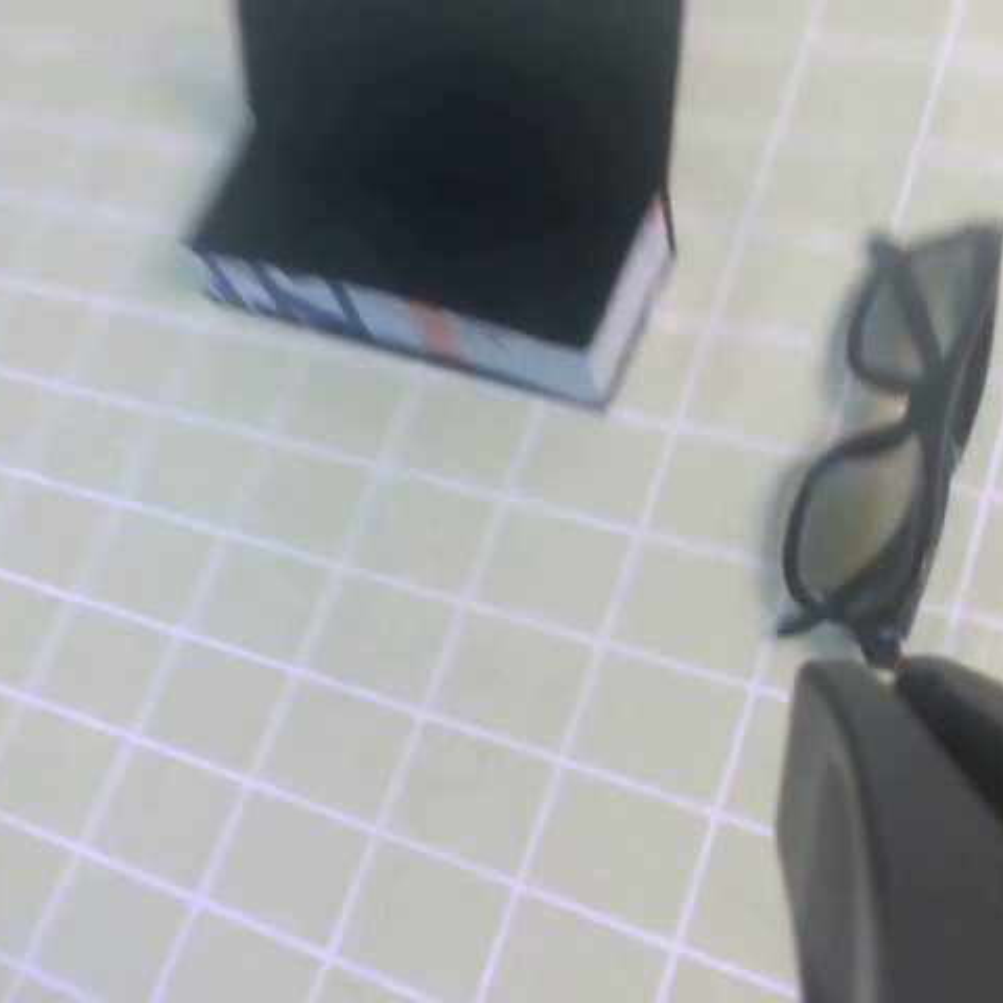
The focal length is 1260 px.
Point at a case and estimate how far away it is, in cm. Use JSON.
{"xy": [452, 170], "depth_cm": 44.1}
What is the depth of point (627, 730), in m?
0.403
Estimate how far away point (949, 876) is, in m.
0.076
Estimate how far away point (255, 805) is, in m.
0.423
